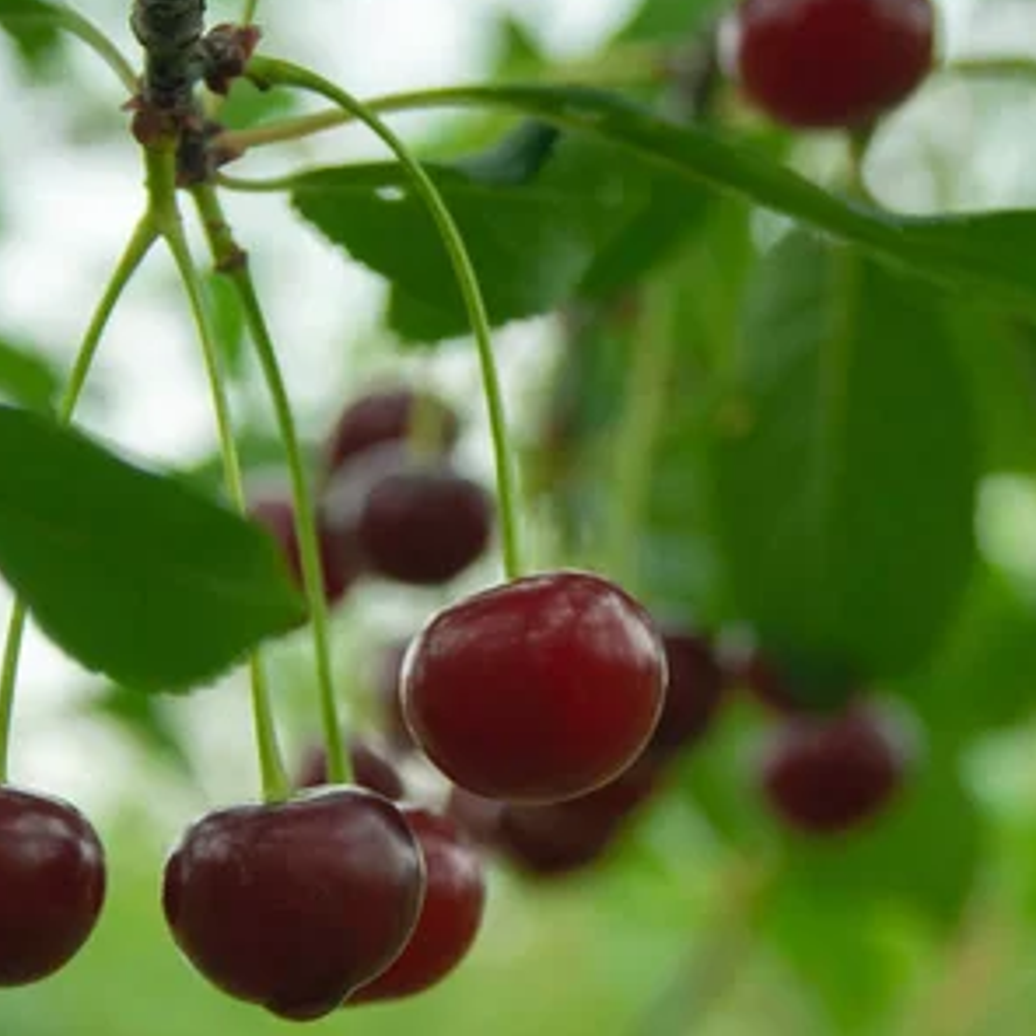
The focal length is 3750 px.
**Please, the length of the cherry stem @ (225, 432)? A rough figure will do.**
2 in

**What is the Euclidean distance between the cherry stem @ (225, 432) and the green leaf @ (904, 246)? A rough figure will do.**
2 in

**For a 1.6 in opening, is the cherry @ (295, 897) narrow enough?**
yes

**From this vantage point, how far off is the green leaf @ (904, 246)? A rough figure will do.**
12 in

